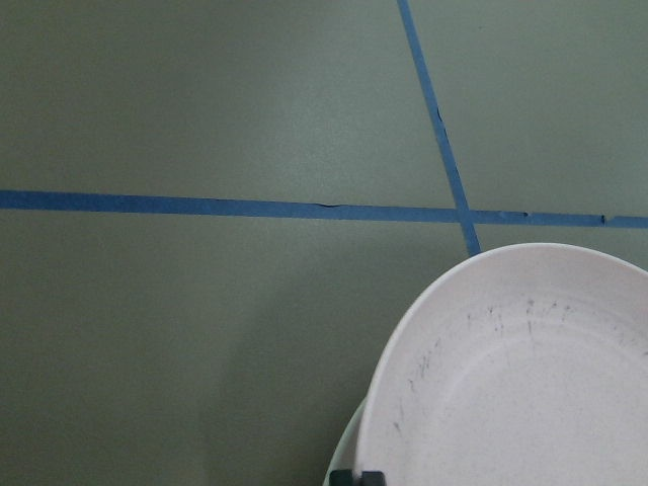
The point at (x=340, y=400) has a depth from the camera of 0.23 m.
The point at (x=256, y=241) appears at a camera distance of 0.25 m.
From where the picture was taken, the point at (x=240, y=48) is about 0.31 m away.
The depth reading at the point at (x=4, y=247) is 0.21 m.
